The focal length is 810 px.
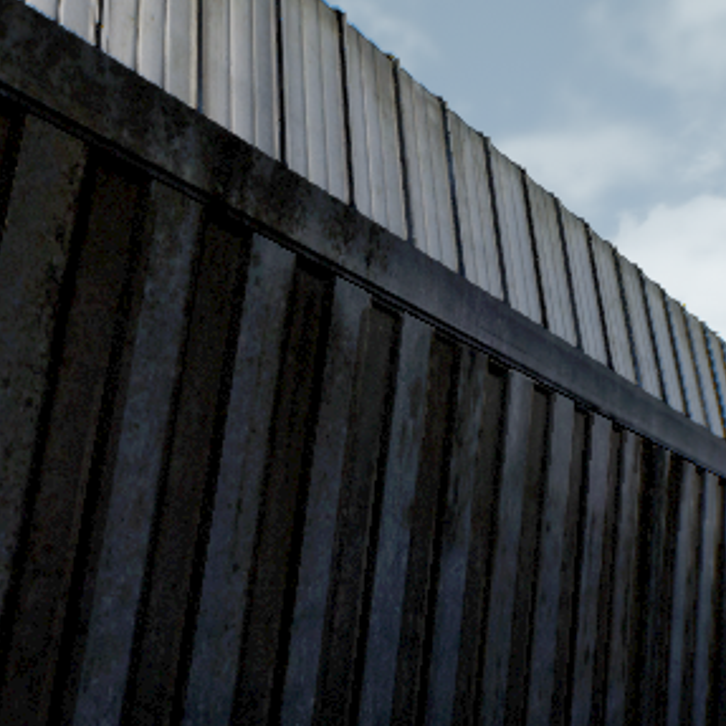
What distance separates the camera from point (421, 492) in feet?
7.96

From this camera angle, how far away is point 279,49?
40.5ft

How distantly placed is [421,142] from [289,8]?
130 inches

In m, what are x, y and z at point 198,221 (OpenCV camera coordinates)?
(-0.38, -0.32, 1.88)

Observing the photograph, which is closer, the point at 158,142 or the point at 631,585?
the point at 158,142

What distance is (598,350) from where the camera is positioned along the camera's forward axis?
18.5 metres

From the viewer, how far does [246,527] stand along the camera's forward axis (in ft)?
6.15

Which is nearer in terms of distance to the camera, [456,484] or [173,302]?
[173,302]

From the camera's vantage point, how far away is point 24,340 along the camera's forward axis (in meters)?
1.51

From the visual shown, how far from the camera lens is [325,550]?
6.77ft

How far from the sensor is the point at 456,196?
15188 millimetres

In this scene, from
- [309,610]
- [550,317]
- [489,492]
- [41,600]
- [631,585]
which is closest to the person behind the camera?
[41,600]

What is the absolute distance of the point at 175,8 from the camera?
1085 centimetres

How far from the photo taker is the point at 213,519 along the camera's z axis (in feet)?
5.91

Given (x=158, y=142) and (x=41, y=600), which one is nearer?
(x=41, y=600)

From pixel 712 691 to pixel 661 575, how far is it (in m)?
0.88

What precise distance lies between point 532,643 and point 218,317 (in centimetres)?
168

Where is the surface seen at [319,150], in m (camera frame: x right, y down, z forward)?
(-0.68, -3.07, 12.42)

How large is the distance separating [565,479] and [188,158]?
1875 mm

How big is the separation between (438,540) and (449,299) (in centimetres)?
74

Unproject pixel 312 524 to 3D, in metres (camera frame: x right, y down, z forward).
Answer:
(-0.13, 0.42, 2.04)

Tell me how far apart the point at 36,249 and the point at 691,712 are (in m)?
3.61

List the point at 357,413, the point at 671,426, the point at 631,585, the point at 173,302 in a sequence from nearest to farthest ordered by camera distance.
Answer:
1. the point at 173,302
2. the point at 357,413
3. the point at 631,585
4. the point at 671,426
